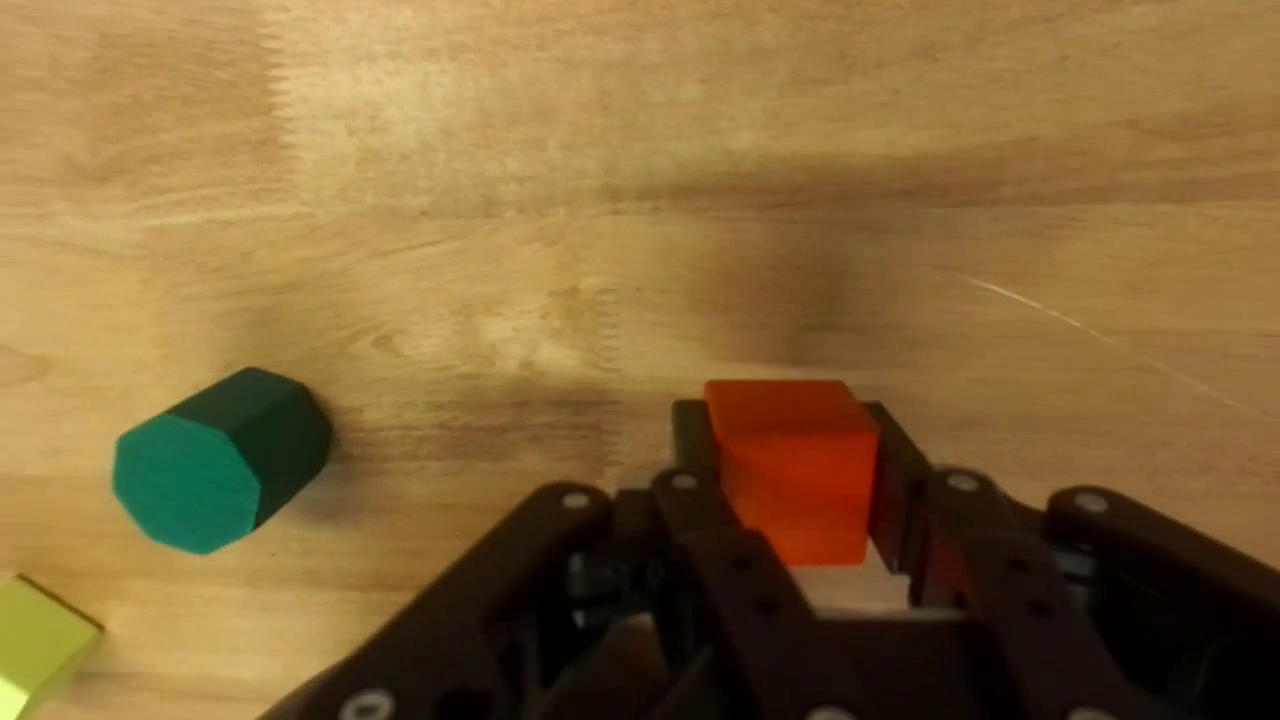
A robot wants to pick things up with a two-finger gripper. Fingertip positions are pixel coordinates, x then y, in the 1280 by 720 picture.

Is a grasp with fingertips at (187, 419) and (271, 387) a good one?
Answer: No

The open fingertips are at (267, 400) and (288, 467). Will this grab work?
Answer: No

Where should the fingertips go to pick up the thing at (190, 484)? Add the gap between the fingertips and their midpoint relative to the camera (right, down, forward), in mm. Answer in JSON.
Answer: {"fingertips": [[176, 355], [322, 518]], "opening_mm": 60, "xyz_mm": [-111, 21, 209]}

